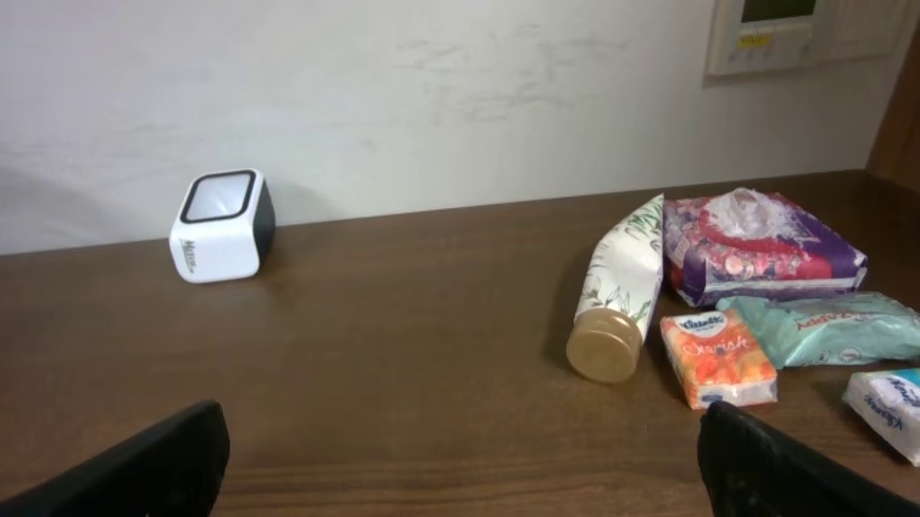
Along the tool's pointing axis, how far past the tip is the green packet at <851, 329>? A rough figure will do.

19 cm along the approach axis.

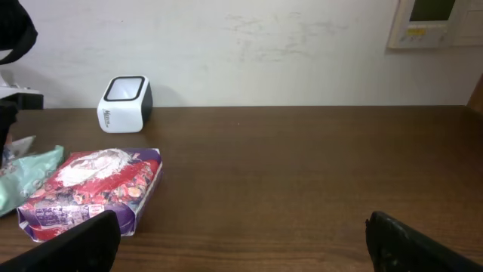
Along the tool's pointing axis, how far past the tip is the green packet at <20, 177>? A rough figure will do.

21 cm along the approach axis.

